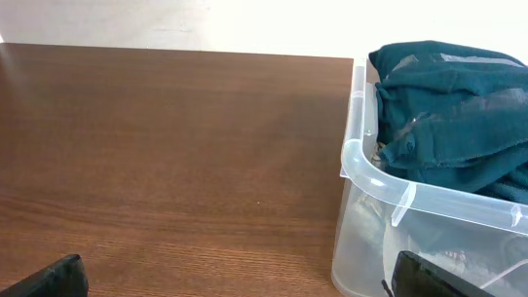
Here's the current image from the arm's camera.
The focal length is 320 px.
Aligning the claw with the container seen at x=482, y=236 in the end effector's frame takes 0.121 m to the right and 0.032 m down.
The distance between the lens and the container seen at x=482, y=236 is 0.157 m.
